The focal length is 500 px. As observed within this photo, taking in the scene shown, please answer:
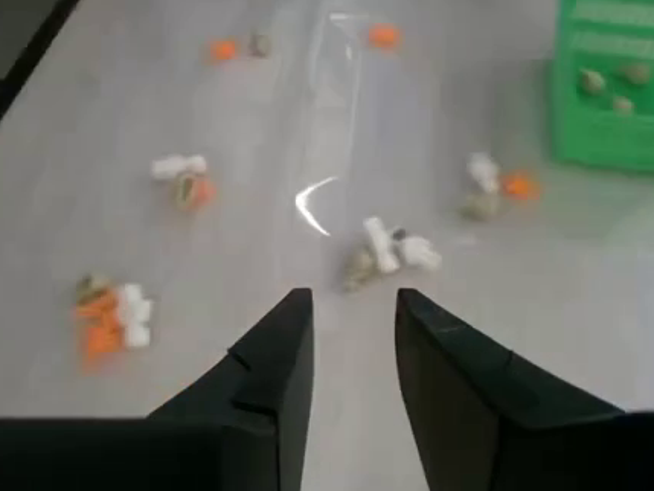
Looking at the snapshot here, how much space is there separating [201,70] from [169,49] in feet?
0.14

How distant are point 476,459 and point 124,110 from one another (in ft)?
1.26

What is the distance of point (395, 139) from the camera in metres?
0.36

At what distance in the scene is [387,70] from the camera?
405 mm

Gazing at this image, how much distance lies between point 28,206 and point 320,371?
22.8 cm

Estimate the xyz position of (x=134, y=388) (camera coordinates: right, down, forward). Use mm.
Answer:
(-102, 76, 262)

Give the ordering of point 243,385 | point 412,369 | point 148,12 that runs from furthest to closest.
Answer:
1. point 148,12
2. point 412,369
3. point 243,385

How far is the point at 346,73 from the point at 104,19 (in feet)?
0.78

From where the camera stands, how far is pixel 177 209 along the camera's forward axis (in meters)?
0.33

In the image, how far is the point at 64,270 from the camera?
30.1 centimetres

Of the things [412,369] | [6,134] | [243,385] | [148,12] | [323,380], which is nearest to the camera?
[243,385]

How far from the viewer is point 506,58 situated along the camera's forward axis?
414 millimetres

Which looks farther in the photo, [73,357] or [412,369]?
[73,357]

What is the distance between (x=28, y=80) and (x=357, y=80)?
0.27 m

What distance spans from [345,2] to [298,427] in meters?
0.46

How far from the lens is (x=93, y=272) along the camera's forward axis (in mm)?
301

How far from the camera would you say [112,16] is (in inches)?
17.79

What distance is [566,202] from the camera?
0.33 meters

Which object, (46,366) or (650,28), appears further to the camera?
(650,28)

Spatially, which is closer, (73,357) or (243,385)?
(243,385)

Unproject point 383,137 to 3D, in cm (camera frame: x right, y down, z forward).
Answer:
(4.1, -7.9, 36.3)

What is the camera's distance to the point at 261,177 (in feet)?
1.12

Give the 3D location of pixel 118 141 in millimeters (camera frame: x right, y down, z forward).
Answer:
(-155, -78, 361)
